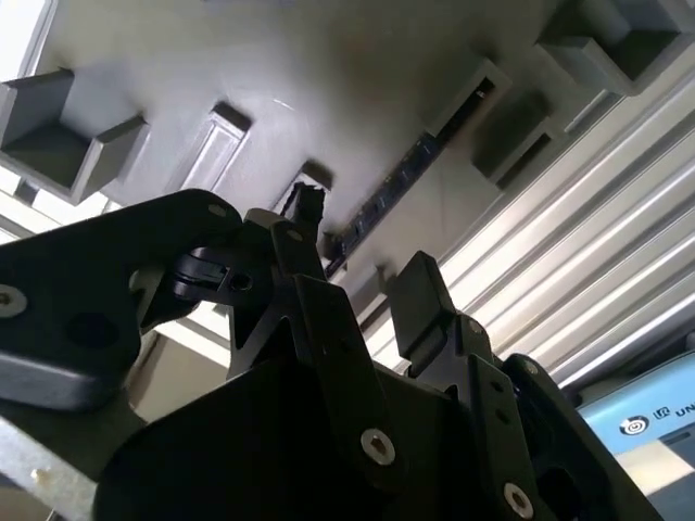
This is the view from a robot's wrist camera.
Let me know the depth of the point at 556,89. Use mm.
192 millimetres.
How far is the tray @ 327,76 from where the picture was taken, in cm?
18.7 centimetres.
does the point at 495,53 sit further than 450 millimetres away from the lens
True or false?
False.
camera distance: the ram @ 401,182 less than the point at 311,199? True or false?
False.
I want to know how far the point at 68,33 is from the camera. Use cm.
17.8 centimetres.
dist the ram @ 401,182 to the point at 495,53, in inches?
2.7 inches.
